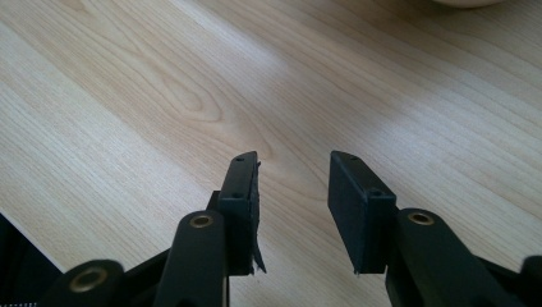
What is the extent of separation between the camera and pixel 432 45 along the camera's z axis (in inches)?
6.37

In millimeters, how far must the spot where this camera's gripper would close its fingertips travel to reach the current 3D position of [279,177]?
41

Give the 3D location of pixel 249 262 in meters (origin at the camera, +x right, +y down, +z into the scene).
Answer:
(-0.006, 0.031, 0.077)

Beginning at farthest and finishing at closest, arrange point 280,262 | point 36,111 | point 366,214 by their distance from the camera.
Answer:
point 36,111
point 280,262
point 366,214

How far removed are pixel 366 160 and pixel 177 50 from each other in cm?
13.0

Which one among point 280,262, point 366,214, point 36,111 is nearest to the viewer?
point 366,214

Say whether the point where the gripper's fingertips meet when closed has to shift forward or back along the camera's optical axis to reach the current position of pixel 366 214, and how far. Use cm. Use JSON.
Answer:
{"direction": "back", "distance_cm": 3.9}

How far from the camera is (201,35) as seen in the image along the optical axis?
0.561 ft

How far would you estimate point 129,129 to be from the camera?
16.2cm

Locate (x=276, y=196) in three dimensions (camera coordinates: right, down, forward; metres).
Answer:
(0.003, 0.023, 0.150)

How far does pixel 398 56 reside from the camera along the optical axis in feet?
0.530

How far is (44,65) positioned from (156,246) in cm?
13.5

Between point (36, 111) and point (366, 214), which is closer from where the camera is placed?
point (366, 214)

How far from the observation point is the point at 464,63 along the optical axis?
0.159 metres

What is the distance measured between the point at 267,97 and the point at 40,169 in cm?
13.9

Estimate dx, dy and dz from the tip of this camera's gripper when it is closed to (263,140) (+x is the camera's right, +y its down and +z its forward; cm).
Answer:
(-1.3, -1.4, 4.4)

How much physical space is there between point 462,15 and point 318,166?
0.126m

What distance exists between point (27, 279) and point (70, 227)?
0.035m

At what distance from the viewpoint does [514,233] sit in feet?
0.462

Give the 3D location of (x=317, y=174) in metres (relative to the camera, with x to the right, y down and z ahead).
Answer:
(0.026, 0.012, 0.152)

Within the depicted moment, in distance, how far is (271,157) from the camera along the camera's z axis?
15.5cm

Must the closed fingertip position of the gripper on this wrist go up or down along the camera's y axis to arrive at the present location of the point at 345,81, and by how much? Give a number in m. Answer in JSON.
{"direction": "up", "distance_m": 0.048}

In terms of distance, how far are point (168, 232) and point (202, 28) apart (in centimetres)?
12.3

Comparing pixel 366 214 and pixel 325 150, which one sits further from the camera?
pixel 325 150

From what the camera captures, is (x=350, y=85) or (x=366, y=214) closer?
(x=366, y=214)

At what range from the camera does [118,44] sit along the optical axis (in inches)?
6.81

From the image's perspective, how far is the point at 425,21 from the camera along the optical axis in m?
0.165
